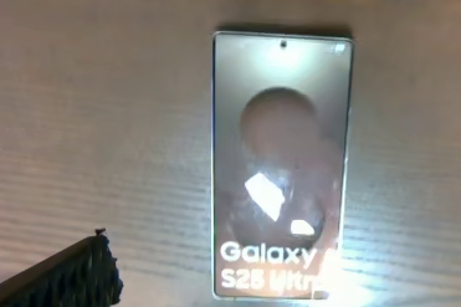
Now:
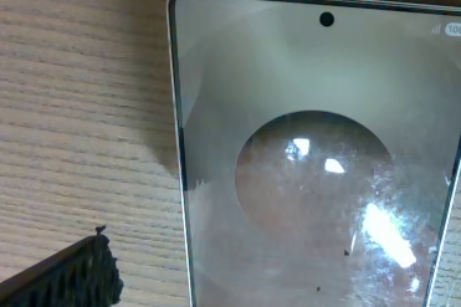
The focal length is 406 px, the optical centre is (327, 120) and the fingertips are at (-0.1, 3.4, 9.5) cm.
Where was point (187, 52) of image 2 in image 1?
[219, 62]
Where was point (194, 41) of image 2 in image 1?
[223, 56]
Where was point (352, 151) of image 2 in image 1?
[297, 105]
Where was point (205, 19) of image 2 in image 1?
[229, 46]
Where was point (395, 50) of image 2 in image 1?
[313, 59]
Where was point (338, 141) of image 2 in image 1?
[290, 100]
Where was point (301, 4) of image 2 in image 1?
[272, 37]
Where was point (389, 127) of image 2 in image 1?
[313, 95]
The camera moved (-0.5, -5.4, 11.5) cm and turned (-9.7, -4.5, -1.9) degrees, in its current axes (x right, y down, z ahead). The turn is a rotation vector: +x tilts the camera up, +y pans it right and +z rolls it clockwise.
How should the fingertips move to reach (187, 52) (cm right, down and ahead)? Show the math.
In image 1: (219, 62)
Lens distortion: small
With the camera's turn undone = (219, 62) rotated by (9.7, 4.5, 1.9) degrees = (252, -12)
Shift in x = 252 - 187 = 65 px
Pixels from centre = 252 - 327 = -75 px
Depth = (focal length * move right - pixels from centre * move ahead) / shift = (406 * (-0.5) - (-75) * 11.5) / 65 = (-203 - (-862.5)) / 65 = 659.5 / 65 = 10.1 cm
Right of the camera = (x - centre x) * depth / focal length = (187 - 327) * 10.1 / 406 = -3.5 cm
Down from the camera = (y - centre y) * depth / focal length = (52 - 120) * 10.1 / 406 = -1.7 cm
Offset = (right, down, depth) - fingertips = (-3.5, -1.7, 10.1) - (-0.1, 3.4, 9.5) = (-3.4, -5.1, 0.6) cm
Between the fingers? no
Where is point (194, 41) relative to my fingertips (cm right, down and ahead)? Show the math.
In image 1: (223, 56)
Lens distortion: small
With the camera's turn undone = (223, 56) rotated by (9.7, 4.5, 1.9) degrees = (256, -18)
Shift in x = 256 - 194 = 62 px
Pixels from centre = 256 - 327 = -71 px
Depth = (focal length * move right - pixels from centre * move ahead) / shift = (406 * (-0.5) - (-71) * 11.5) / 62 = (-203 - (-816.5)) / 62 = 613.5 / 62 = 9.9 cm
Right of the camera = (x - centre x) * depth / focal length = (194 - 327) * 9.9 / 406 = -3.2 cm
Down from the camera = (y - centre y) * depth / focal length = (41 - 120) * 9.9 / 406 = -1.9 cm
Offset = (right, down, depth) - fingertips = (-3.2, -1.9, 9.9) - (-0.1, 3.4, 9.5) = (-3.1, -5.3, 0.4) cm
Between the fingers? no
